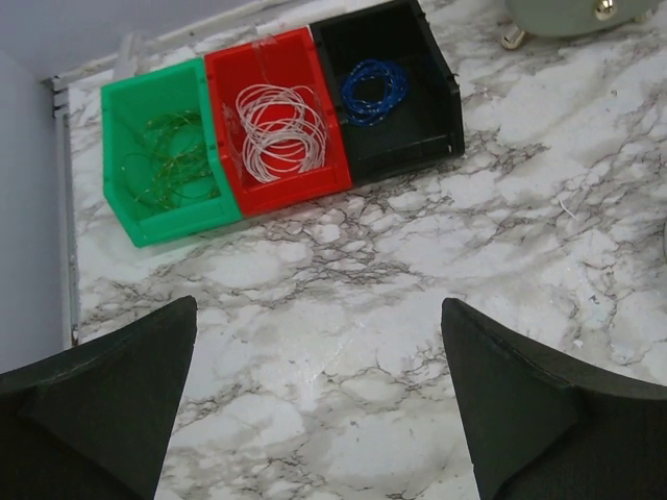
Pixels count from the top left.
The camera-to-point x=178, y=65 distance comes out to 17.7 in.
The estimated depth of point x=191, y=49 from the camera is 22.3 in.
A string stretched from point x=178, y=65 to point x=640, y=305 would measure 20.9 in.
